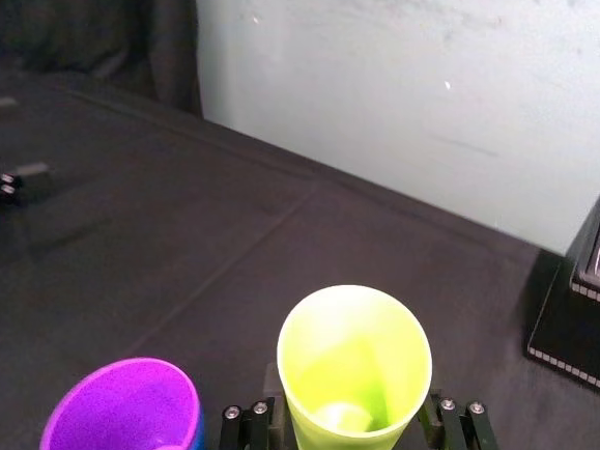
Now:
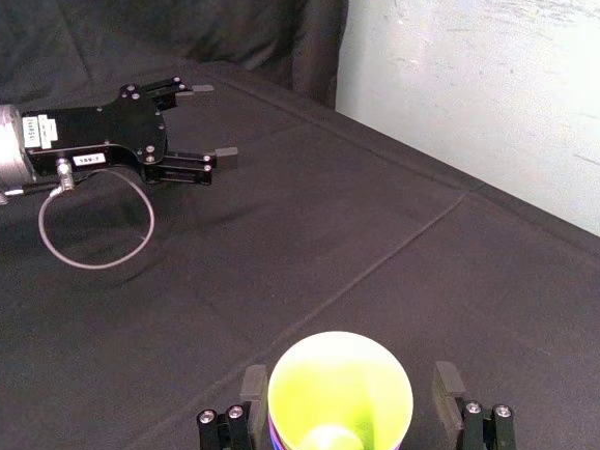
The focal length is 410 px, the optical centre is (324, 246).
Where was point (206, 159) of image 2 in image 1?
[7, 179]
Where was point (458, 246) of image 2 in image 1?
[311, 235]
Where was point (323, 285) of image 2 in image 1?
[171, 295]
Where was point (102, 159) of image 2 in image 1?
out of view
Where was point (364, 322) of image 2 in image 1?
[212, 326]
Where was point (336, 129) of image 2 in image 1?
[192, 132]
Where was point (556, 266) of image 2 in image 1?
[403, 241]
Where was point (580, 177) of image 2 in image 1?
[438, 155]
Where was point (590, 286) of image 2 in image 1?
[432, 255]
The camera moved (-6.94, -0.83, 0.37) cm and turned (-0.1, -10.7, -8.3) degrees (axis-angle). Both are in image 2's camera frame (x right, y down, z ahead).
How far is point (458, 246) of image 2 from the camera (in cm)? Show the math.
In image 1: (311, 235)
Lens distortion: small
With the camera's turn undone = (311, 235) rotated by (0.1, 10.7, 8.3) degrees = (390, 238)
Shift in x = 390 - 458 = -68 px
Pixels from centre = 390 - 324 = 66 px
Depth = (focal length * move right - pixels from centre * move ahead) / shift = (410 * (-6.94) - 66 * 0.37) / (-68) = (-2845.4 - 24.42) / (-68) = -2869.82 / (-68) = 42.2 cm
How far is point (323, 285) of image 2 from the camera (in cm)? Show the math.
In image 1: (171, 295)
Lens distortion: small
With the camera's turn undone = (171, 295) rotated by (0.1, 10.7, 8.3) degrees = (248, 276)
Shift in x = 248 - 323 = -75 px
Pixels from centre = 248 - 324 = -76 px
Depth = (focal length * move right - pixels from centre * move ahead) / shift = (410 * (-6.94) - (-76) * 0.37) / (-75) = (-2845.4 - (-28.12)) / (-75) = -2817.28 / (-75) = 37.6 cm
